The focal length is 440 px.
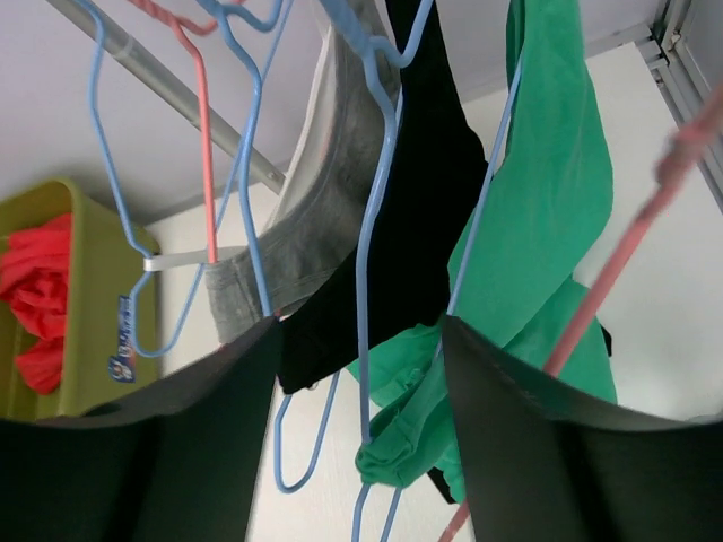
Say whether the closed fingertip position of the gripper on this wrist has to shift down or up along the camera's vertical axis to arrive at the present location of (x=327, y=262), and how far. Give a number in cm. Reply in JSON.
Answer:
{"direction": "up", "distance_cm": 2.8}

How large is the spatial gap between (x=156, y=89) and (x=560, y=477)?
0.399m

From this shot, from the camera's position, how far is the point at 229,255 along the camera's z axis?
0.241 metres

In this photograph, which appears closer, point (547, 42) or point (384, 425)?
point (384, 425)

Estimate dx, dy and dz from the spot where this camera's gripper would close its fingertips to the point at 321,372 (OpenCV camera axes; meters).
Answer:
(-0.020, 0.032, 0.082)

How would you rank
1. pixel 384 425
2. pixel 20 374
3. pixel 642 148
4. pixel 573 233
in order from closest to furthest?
pixel 384 425 → pixel 573 233 → pixel 642 148 → pixel 20 374

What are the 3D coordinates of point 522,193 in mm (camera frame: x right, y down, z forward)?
(115, -60, 317)

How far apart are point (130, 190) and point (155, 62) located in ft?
1.378

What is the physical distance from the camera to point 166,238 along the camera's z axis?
72.8 cm

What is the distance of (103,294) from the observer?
57.0 cm

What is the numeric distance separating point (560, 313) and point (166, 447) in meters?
0.414

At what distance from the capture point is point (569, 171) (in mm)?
361

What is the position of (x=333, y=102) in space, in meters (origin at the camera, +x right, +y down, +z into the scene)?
(-0.020, -0.118, 0.296)

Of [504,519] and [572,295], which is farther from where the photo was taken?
[572,295]

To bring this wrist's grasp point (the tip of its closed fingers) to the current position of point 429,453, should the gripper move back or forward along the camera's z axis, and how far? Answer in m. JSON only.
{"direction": "forward", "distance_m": 0.057}

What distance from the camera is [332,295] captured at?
23.3 cm

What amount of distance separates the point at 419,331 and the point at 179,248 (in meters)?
0.448

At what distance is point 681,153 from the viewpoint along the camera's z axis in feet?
1.570

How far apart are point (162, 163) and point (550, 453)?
2.312 feet

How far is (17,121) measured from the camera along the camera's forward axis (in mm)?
542

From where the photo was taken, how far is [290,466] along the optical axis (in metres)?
0.541

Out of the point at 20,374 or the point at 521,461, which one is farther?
the point at 20,374

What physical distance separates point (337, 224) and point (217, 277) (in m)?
0.111

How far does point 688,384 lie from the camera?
420mm

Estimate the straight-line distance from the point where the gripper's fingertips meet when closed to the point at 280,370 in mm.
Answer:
84

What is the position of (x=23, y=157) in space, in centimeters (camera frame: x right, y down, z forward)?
(-46.8, -16.5, 60.2)

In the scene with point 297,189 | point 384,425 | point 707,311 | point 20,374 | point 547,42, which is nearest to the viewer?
point 384,425
